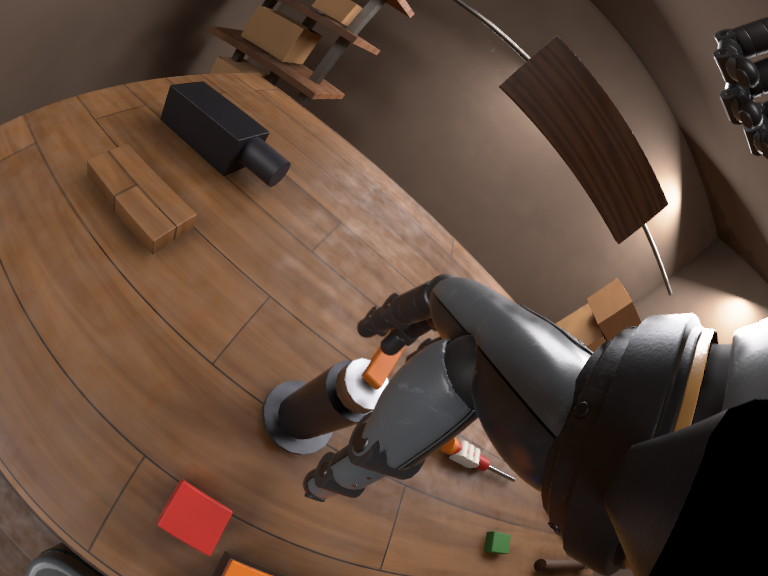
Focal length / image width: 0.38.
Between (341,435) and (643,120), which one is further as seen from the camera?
(643,120)

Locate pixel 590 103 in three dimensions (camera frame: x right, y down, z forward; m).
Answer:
(0.815, -0.729, 0.778)

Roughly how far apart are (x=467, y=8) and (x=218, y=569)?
198.0 cm

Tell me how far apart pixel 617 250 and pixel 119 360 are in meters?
2.722

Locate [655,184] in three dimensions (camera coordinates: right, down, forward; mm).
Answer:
(1214, -463, 835)

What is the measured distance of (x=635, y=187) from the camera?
88.6 cm

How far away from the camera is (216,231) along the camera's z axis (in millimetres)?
371

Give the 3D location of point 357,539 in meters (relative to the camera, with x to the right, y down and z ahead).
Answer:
(-0.031, 0.297, 0.252)

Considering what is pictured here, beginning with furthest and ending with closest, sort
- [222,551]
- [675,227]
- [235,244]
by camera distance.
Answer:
1. [675,227]
2. [235,244]
3. [222,551]

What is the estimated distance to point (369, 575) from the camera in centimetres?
22.5

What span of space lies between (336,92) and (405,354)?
1419 mm

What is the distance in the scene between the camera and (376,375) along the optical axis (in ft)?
0.736

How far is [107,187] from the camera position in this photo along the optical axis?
0.244 m

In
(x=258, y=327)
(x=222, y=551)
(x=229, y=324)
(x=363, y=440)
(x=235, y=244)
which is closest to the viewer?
(x=363, y=440)

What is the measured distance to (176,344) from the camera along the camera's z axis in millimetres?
258

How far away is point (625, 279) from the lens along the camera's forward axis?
191.0 centimetres

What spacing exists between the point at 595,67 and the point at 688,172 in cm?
112.3

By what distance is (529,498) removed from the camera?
1.545 ft

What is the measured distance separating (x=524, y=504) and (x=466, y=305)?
2.098ft

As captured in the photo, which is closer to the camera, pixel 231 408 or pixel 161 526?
pixel 161 526

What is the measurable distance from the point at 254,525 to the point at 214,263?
1.053ft

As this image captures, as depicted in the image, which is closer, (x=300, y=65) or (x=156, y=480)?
(x=156, y=480)

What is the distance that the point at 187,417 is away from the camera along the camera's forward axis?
0.743ft
